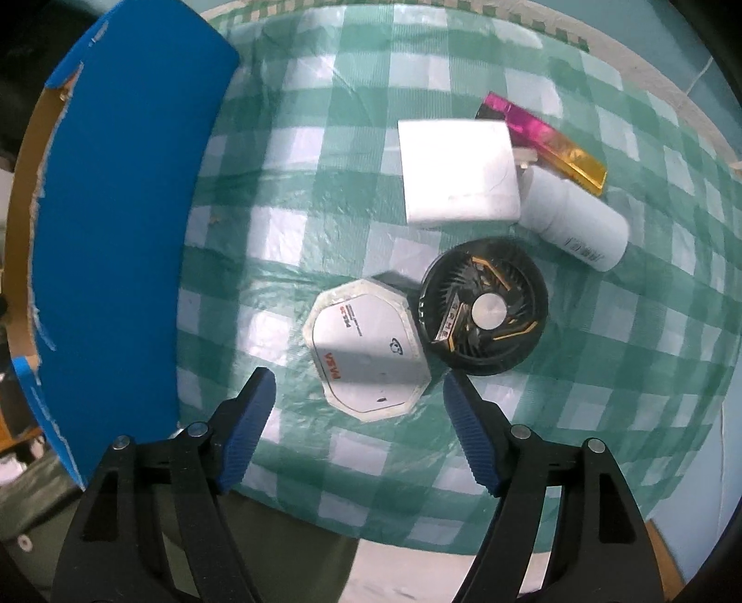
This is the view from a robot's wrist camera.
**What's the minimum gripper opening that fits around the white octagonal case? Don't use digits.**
fifty-one millimetres

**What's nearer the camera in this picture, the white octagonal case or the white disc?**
the white disc

